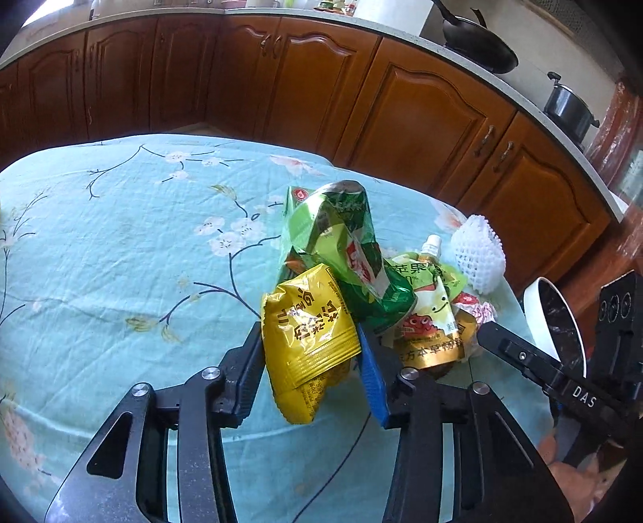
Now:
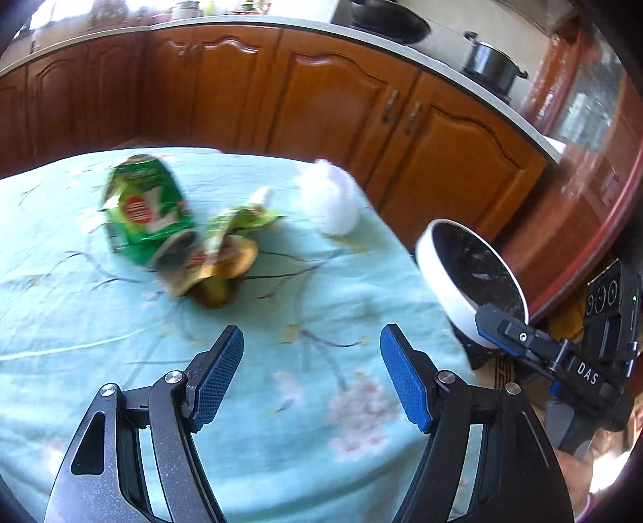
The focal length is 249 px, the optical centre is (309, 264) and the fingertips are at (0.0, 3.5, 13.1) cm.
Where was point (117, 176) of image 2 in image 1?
[330, 207]
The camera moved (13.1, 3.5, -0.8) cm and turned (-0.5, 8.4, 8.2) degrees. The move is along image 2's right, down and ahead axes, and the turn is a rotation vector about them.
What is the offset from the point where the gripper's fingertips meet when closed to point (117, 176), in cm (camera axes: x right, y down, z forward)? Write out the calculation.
In image 1: (330, 207)
Lens distortion: too large to triangulate
Estimated depth ≈ 13.2 cm
Right of the camera ≈ -14.0 cm
Down from the camera ≈ -6.4 cm
From the fingertips = (right, down, depth) - fingertips = (-14.0, -6.4, 13.2) - (0.0, 3.5, 13.1) = (-14.0, -9.9, 0.1) cm
Is that point where the fingertips would close? no
